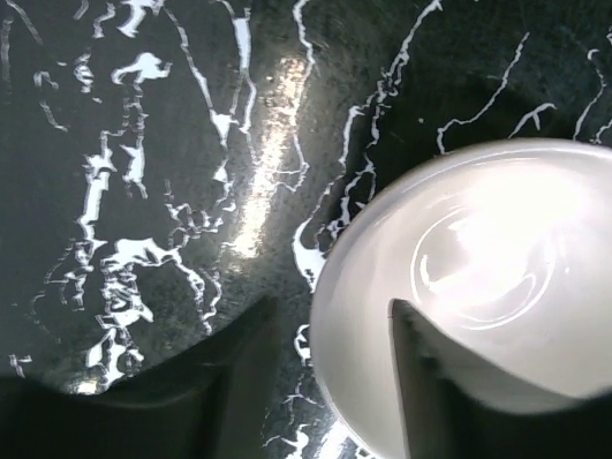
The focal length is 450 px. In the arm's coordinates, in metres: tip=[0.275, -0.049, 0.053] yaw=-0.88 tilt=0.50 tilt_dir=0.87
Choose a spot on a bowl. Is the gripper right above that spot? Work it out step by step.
Bowl: at (523, 257)
Where the gripper would land: (346, 258)
Offset right in the picture ≈ 0.069 m
Offset up in the picture ≈ 0.008 m
Picture right, in the arm's axes = (cos(yaw), sin(yaw)) = (cos(-0.88), sin(-0.88)) = (0.637, -0.771)
Picture up, in the arm's axes = (-sin(yaw), cos(yaw)) = (0.771, 0.637)
Move = offset right · picture right + offset up · picture up = 0.069 · (0.637, -0.771) + 0.008 · (0.771, 0.637) = (0.050, -0.048) m
Target = tip + move = (0.275, -0.049) + (0.050, -0.048) = (0.325, -0.097) m
Distance to move = √(0.050² + (-0.048)²) = 0.069 m
Lined up (within 0.02 m)? 0.069 ≥ 0.02, so no
